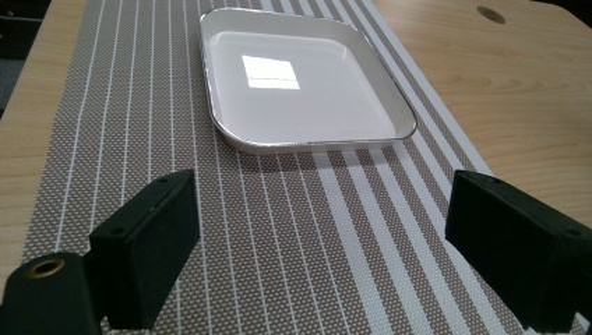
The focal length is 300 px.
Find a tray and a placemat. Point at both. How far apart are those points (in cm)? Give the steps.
Tray: pixel (305, 94), depth ≈ 24.0 cm
Placemat: pixel (323, 258), depth ≈ 16.5 cm
Offset in the image plane ≈ 10.8 cm
Depth offset = 24.0 - 16.5 = 7.5 cm
Total distance = √(offset in the image plane² + depth offset²) = √(10.8² + 7.5²) = 13.1 cm
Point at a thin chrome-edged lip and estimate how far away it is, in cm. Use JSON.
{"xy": [374, 141], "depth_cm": 20.4}
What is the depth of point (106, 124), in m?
0.180
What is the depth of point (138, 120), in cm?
18.8
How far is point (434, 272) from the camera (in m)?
0.176
